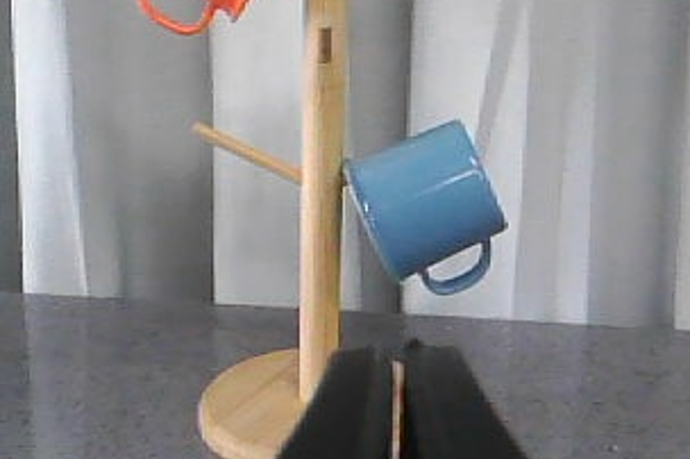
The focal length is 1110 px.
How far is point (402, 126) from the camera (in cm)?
75.5
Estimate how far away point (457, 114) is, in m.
0.719
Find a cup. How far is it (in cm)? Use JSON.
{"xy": [423, 194], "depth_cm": 56.4}
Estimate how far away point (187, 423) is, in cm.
61.2
